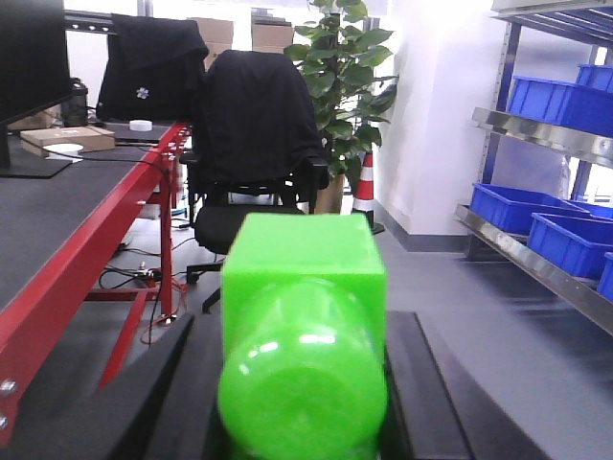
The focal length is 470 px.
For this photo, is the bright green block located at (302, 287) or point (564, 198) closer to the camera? Pretty sure it's the bright green block located at (302, 287).
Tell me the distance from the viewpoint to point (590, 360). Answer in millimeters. It's 1881 mm away.
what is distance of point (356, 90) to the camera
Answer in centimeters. It's 276.8 cm away.
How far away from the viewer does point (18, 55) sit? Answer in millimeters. Looks like 1086 mm.
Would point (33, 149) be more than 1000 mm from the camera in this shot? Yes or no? yes
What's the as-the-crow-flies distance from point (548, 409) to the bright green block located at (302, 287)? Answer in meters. Looks like 1.868 m.
